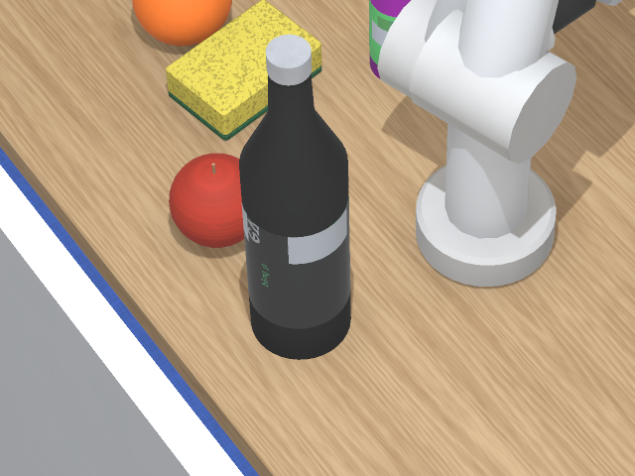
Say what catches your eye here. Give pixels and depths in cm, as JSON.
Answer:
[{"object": "bottle", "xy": [296, 214], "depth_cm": 163.1}]

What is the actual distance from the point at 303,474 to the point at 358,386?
0.086 m

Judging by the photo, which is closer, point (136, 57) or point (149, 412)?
point (149, 412)

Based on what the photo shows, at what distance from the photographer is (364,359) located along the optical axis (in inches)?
69.65

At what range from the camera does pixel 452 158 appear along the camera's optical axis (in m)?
1.742

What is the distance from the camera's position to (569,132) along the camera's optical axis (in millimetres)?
1900

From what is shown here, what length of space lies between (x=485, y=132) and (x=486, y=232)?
137 millimetres

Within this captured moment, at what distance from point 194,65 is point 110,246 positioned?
17.1 centimetres

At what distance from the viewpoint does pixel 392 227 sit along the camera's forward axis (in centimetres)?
184.5

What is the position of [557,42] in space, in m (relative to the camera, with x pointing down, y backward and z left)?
(-0.162, -1.959, -0.198)

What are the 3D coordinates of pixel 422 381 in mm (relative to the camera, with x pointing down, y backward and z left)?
(106, -1756, -78)

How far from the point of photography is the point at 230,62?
1.907 m

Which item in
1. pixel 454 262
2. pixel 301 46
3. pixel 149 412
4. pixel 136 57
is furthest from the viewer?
pixel 136 57

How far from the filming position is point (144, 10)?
6.308ft

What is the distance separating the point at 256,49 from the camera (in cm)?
191.5

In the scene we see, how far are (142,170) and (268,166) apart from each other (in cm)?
29.1

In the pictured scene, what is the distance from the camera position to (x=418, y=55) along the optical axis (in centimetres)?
176.6

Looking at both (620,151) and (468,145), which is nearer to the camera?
(468,145)
